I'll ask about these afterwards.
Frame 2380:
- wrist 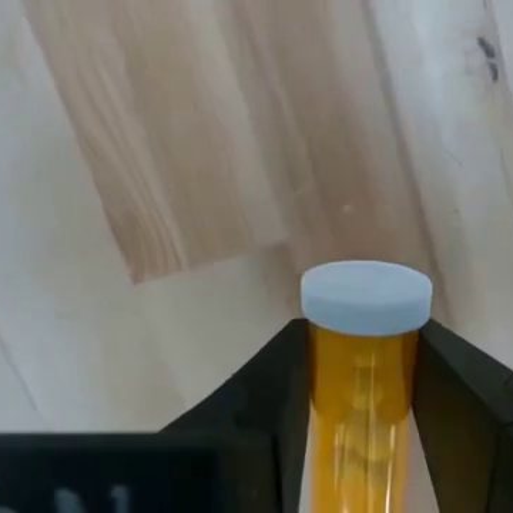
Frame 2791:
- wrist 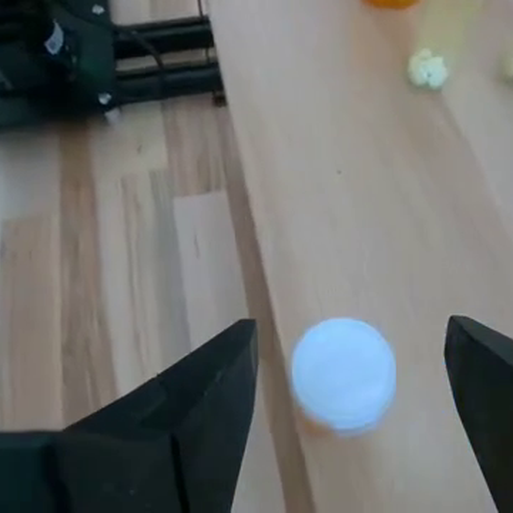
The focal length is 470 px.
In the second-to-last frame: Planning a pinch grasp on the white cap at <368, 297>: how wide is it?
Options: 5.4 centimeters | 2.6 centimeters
2.6 centimeters
